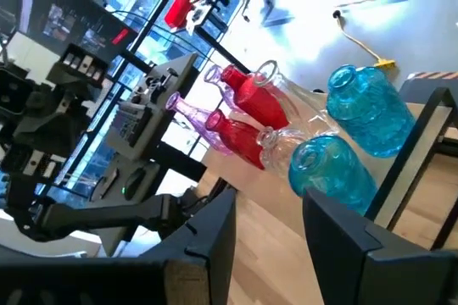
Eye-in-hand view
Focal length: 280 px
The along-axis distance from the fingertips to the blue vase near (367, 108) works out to 155 mm.
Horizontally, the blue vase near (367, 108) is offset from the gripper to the right.
